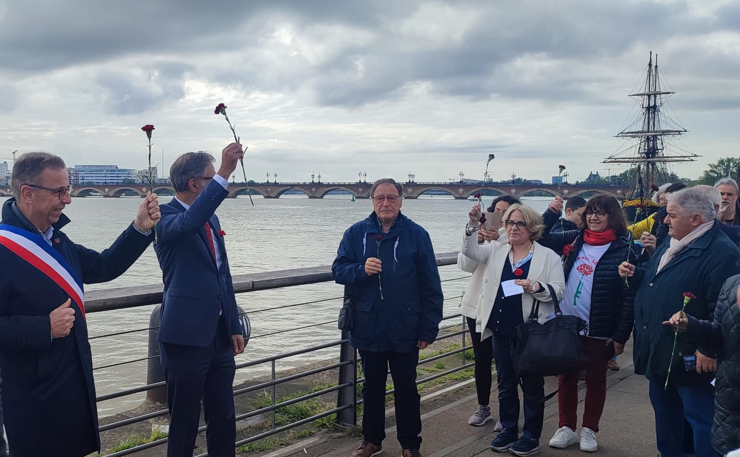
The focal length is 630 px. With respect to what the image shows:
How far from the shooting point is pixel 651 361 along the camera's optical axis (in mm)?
3941

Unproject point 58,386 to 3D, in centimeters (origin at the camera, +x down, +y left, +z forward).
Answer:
(66, 131, 266)

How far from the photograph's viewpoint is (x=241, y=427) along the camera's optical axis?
473 cm

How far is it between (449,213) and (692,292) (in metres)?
66.7

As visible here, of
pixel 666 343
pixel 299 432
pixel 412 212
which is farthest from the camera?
pixel 412 212

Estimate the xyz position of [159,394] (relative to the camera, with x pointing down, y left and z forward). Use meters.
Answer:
(1.37, 1.73, 5.21)

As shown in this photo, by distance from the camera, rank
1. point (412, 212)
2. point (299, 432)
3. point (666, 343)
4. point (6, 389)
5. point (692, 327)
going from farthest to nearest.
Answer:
1. point (412, 212)
2. point (299, 432)
3. point (666, 343)
4. point (692, 327)
5. point (6, 389)

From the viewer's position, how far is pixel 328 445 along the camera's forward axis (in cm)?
440

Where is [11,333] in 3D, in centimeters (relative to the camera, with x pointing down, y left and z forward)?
(42, 141, 249)

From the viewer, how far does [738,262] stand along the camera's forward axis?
3.62 m

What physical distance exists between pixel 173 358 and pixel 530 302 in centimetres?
242

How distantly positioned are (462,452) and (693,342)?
1.79 metres

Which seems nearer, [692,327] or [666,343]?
[692,327]

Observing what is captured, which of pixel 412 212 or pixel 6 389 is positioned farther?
pixel 412 212

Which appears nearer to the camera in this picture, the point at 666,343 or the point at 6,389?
the point at 6,389

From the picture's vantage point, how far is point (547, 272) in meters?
4.48

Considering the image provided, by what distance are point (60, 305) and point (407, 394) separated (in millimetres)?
2330

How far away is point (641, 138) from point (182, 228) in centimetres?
6687

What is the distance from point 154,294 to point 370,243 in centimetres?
145

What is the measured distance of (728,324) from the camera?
9.75 ft

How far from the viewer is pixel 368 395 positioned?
4.31m

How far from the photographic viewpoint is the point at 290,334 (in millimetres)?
10689

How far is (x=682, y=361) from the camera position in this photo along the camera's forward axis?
377cm
